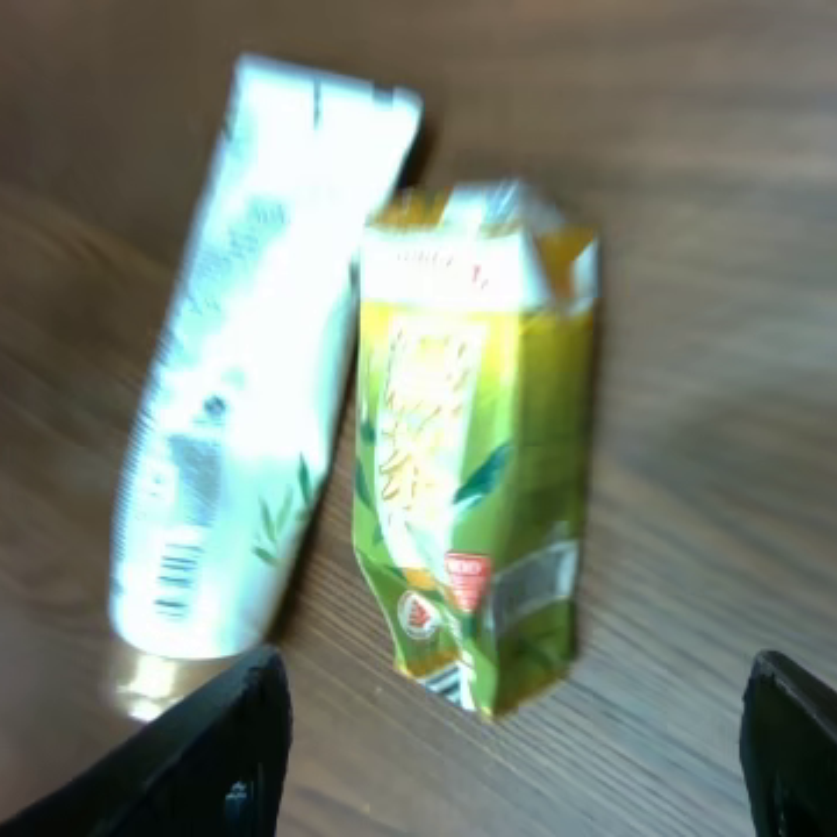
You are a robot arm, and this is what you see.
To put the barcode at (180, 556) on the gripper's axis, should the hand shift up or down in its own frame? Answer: down
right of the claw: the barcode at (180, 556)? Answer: no
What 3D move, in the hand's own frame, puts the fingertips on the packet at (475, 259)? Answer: 0.010 metres to the left, 0.029 metres up and 0.114 metres forward
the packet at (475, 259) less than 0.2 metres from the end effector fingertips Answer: yes
